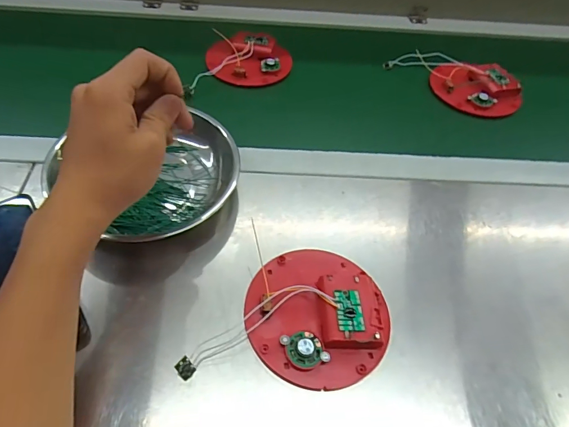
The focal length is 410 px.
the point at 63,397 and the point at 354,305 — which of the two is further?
the point at 354,305

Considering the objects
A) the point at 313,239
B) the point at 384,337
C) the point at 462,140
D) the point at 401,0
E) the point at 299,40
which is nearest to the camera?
the point at 384,337

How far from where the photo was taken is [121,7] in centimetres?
68.5

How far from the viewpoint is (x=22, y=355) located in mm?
233

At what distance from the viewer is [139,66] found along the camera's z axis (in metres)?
0.283

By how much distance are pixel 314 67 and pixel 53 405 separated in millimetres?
528

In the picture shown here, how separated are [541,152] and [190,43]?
0.896 meters

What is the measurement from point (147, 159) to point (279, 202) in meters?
0.182

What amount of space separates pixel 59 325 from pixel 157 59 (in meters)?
0.200

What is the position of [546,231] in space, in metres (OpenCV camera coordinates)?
(0.273, 0.019, 0.450)

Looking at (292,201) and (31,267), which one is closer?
(31,267)

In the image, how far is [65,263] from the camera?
0.824ft

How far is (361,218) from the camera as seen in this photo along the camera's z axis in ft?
1.427

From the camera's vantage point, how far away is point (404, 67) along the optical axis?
2.038 ft

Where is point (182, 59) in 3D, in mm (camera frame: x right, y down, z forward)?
(-267, -401, 1044)

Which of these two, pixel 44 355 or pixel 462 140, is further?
pixel 462 140

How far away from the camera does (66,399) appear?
25.7 centimetres

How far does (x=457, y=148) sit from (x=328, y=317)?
37.2cm

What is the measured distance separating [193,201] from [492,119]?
43.2 centimetres

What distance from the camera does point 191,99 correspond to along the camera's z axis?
20.87 inches

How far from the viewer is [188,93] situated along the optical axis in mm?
528

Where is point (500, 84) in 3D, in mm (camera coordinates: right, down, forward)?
(300, -180, 597)

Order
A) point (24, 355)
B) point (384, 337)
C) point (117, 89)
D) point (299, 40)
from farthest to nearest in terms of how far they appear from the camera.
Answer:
point (299, 40)
point (384, 337)
point (117, 89)
point (24, 355)
